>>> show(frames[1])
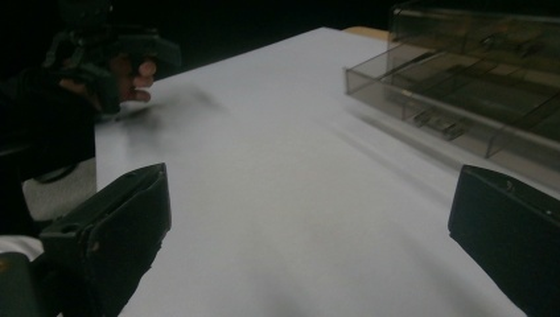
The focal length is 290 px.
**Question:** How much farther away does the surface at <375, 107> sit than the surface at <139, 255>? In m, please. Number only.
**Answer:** 0.203

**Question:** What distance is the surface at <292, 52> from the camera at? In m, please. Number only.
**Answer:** 0.553

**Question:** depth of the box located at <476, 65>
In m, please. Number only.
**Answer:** 0.241

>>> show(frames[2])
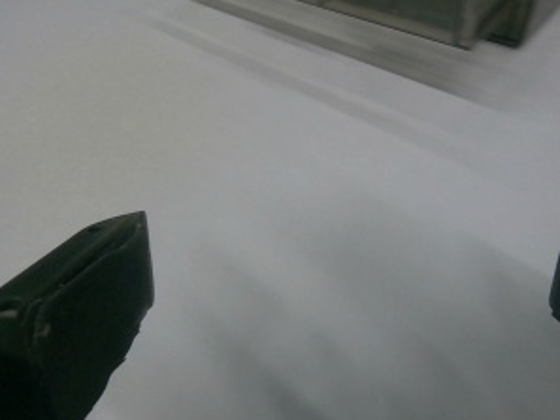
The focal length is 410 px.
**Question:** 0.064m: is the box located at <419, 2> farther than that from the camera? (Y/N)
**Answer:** Y.

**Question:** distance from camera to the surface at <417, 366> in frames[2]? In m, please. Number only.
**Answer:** 0.120

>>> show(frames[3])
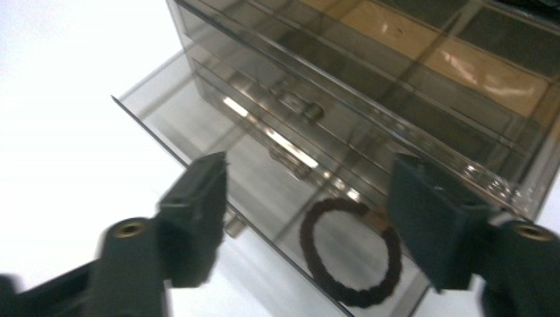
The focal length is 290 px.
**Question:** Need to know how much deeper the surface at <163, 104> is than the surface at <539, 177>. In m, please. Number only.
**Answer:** 0.154

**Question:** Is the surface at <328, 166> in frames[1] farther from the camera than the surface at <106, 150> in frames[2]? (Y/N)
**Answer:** Y.

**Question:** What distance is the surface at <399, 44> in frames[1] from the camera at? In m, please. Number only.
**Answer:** 0.300

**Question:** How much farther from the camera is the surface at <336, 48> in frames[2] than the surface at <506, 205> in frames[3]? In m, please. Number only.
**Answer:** 0.119

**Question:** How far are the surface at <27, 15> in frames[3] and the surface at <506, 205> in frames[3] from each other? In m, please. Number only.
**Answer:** 0.496

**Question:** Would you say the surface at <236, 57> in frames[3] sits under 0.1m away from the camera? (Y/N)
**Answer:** N.

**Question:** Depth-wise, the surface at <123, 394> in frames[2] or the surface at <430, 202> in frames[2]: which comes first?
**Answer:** surface at <123, 394> in frames[2]

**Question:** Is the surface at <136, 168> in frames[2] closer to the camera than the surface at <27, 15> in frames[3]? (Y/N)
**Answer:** Y.

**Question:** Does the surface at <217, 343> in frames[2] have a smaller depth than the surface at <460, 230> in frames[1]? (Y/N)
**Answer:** N.

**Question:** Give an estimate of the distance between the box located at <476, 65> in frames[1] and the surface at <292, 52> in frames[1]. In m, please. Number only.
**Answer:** 0.365

